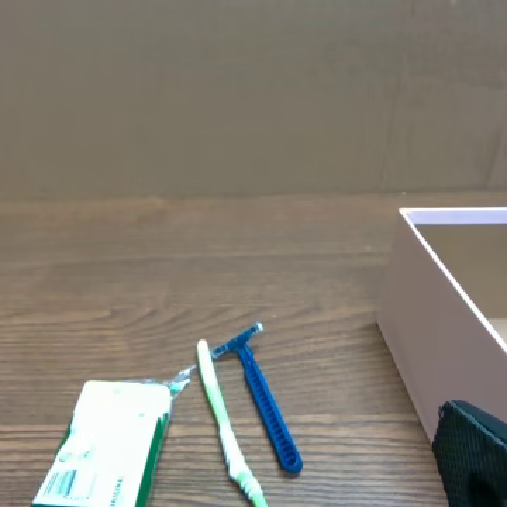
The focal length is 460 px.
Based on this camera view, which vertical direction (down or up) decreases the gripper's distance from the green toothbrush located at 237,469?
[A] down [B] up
[A] down

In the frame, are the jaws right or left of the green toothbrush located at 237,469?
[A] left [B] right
[A] left

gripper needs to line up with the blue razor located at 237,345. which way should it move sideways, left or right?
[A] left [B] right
[B] right

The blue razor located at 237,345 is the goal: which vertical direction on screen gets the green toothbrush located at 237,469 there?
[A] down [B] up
[B] up

